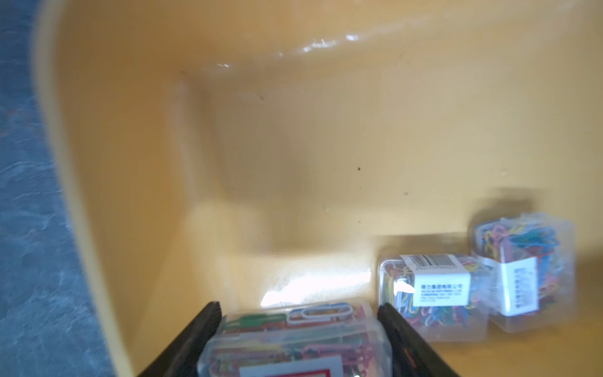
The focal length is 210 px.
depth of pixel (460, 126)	0.148 metres.
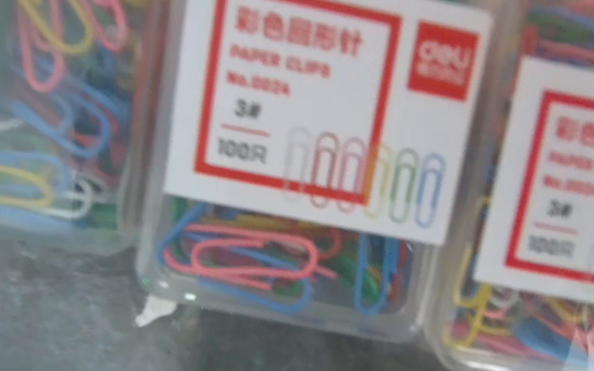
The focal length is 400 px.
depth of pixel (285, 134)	0.063 metres.
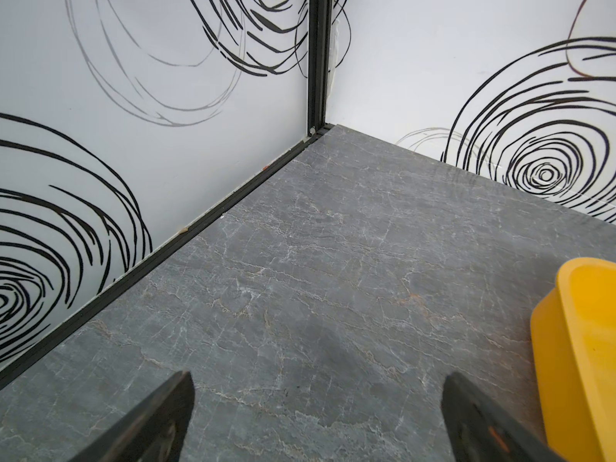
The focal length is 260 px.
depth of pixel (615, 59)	0.318 metres.
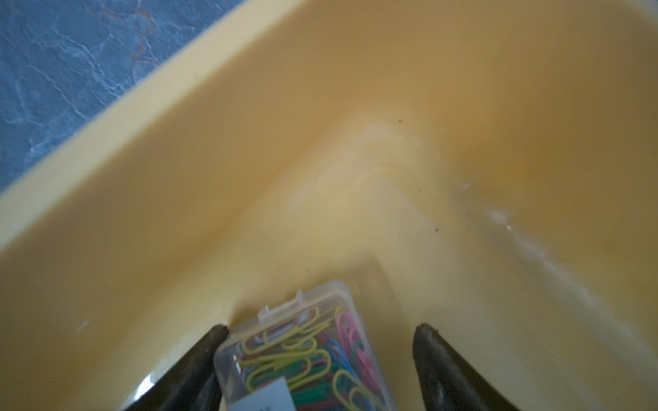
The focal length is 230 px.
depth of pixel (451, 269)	0.105 metres.
